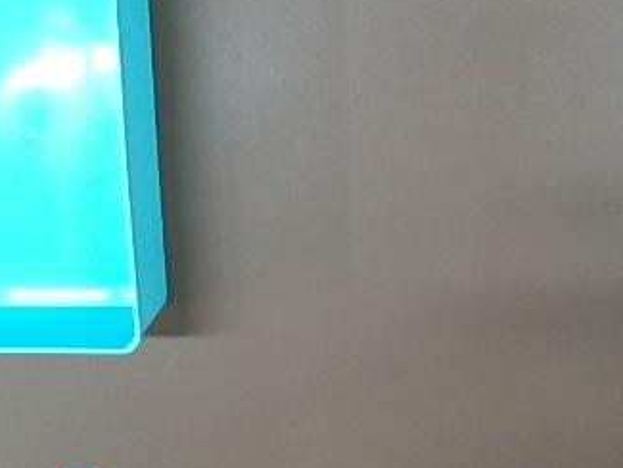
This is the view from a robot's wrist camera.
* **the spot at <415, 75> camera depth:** 61 centimeters
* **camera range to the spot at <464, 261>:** 63 centimeters
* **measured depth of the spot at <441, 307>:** 64 centimeters
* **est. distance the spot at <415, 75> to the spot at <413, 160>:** 7 centimeters
